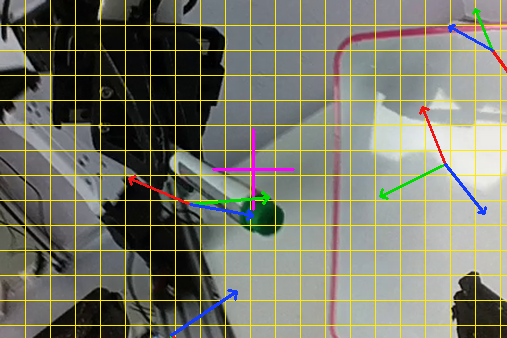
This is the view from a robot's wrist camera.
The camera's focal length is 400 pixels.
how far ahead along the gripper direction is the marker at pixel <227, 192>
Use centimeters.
2.7
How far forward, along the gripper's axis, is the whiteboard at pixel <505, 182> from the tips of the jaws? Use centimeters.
13.5
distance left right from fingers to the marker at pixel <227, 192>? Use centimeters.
left 1.9
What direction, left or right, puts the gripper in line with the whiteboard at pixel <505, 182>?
right
